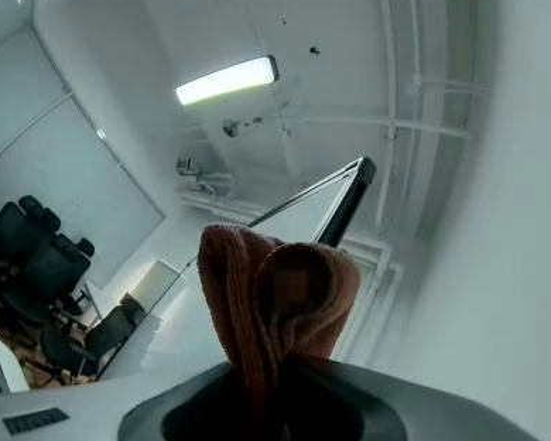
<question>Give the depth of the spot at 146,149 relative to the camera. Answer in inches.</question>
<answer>125.4 in</answer>
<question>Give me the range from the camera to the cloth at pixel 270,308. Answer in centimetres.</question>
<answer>8.6 cm</answer>
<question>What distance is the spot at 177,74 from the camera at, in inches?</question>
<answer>115.3 in</answer>
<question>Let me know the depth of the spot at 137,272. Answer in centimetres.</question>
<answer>332.9 cm</answer>
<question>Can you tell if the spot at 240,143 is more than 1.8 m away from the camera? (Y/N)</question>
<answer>Y</answer>
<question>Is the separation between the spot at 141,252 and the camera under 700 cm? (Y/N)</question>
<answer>Y</answer>
